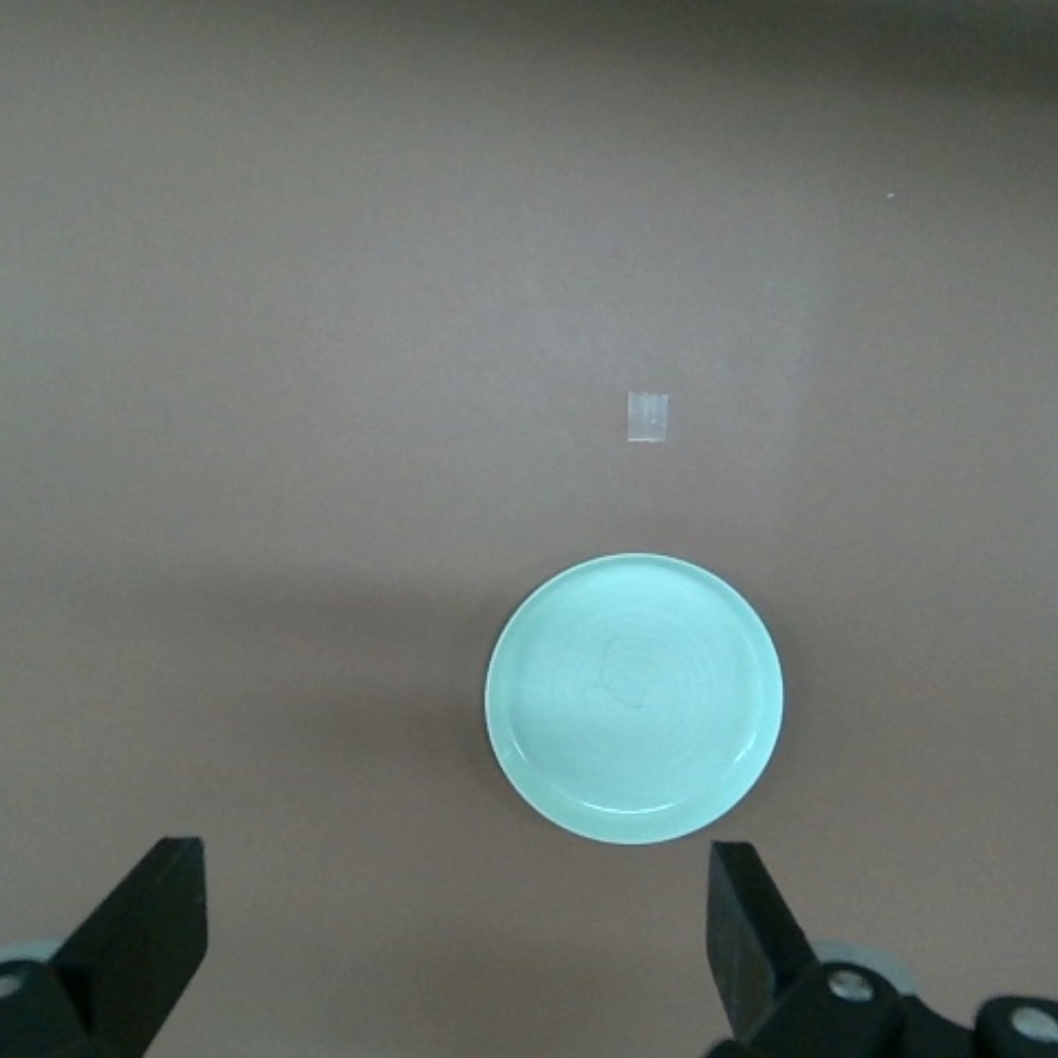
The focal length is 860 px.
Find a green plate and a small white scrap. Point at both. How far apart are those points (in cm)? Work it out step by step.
Green plate: pixel (635, 671), depth ~ 54.0 cm
Small white scrap: pixel (646, 406), depth ~ 52.4 cm
Gap in the image plane ~ 16.5 cm
Depth gap = 54.0 - 52.4 = 1.6 cm
Total distance = sqrt(gap in the image plane**2 + depth gap**2) = sqrt(16.5**2 + 1.6**2) = 16.6 cm
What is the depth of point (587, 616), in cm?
53.6
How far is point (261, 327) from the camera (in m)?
0.520
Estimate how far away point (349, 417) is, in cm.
52.5
